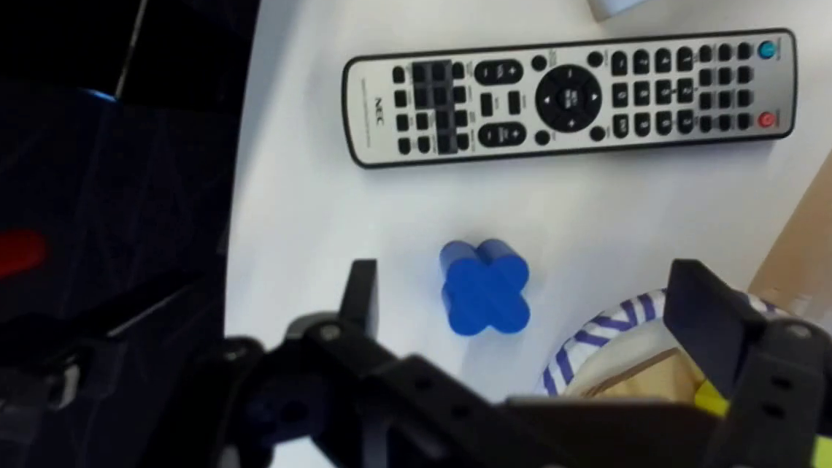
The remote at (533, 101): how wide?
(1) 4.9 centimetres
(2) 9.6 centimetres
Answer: 1
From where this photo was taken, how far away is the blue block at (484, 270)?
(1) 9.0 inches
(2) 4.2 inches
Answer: 1
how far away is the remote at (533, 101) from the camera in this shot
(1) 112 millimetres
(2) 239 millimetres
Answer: 2
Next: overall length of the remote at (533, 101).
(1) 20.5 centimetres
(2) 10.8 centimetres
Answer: 1
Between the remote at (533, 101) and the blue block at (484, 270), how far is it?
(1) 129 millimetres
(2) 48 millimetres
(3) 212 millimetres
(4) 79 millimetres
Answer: 4
